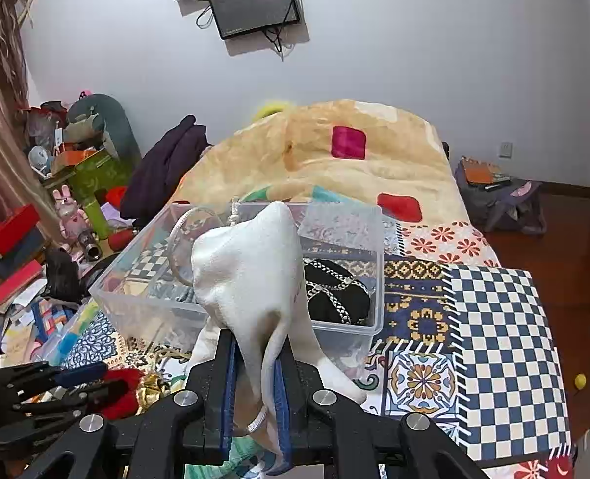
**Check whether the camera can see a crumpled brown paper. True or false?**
False.

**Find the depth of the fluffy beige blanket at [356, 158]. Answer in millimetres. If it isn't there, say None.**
About 696 mm.

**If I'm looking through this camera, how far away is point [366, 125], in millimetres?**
About 716 mm.

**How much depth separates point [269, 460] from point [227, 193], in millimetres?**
About 548 mm.

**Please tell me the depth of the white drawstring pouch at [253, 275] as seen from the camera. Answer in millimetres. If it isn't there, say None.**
About 102 mm.

